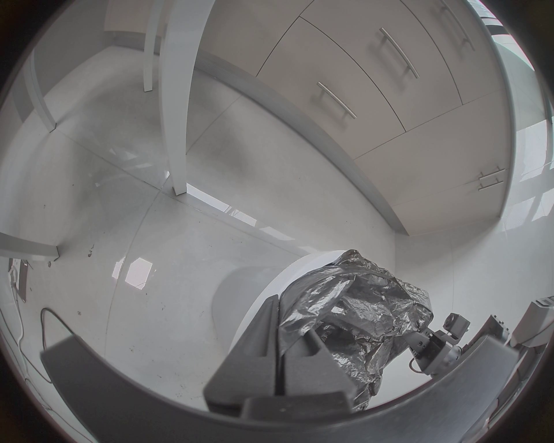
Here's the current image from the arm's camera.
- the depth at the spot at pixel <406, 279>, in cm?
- roughly 73.9 centimeters
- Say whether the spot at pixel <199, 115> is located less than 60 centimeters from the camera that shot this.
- yes
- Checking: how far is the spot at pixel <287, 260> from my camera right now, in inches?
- roughly 15.7 inches
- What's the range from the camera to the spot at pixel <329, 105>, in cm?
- roughly 36.7 centimeters
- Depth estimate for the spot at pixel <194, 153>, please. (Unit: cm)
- roughly 32.0 centimeters
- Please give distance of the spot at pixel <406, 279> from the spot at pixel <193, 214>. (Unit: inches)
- roughly 46.8 inches
